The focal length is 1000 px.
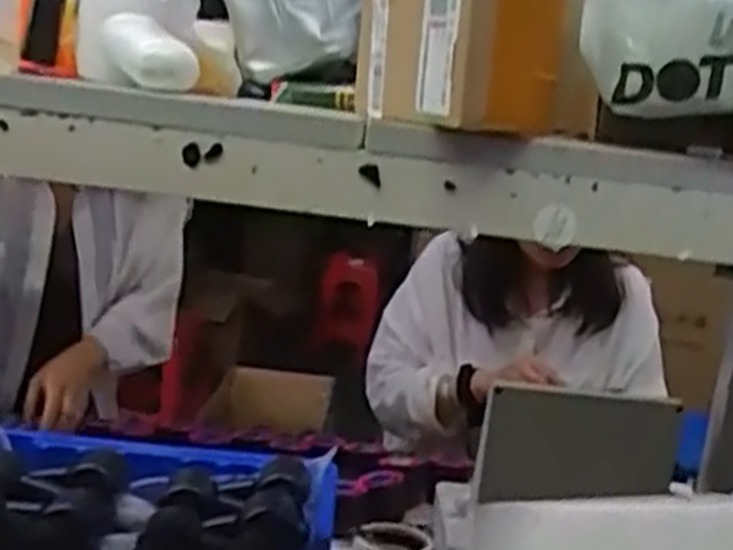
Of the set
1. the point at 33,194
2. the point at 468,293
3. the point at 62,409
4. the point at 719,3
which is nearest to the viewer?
the point at 719,3

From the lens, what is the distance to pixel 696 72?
55.3 cm

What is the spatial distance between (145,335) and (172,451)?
324 millimetres

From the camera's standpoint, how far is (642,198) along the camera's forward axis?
583 mm

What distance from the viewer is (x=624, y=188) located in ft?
1.909

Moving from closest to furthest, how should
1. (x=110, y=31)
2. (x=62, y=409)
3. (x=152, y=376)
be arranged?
(x=110, y=31) → (x=62, y=409) → (x=152, y=376)

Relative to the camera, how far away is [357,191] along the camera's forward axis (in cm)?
59.1

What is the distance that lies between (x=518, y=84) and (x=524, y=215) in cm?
7.5

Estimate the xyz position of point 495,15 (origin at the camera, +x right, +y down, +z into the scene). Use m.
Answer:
(0.071, -0.142, 0.555)

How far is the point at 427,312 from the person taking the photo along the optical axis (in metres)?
1.602

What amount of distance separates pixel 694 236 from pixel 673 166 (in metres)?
0.043

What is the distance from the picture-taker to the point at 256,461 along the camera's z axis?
108.0 cm

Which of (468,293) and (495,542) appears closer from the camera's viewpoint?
(495,542)

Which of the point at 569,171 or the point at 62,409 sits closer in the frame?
the point at 569,171

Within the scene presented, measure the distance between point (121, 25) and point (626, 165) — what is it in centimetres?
33.8

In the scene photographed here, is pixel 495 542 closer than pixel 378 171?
Yes

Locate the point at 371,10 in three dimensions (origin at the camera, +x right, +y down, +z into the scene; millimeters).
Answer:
(3, -166, 640)

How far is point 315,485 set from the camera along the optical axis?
41.35 inches

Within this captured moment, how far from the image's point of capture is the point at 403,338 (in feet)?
5.373

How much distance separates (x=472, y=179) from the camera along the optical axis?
584 millimetres

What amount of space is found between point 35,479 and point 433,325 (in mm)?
739

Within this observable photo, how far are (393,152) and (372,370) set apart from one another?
100.0 cm

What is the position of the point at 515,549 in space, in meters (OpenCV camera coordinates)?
(0.028, 0.051, 0.184)
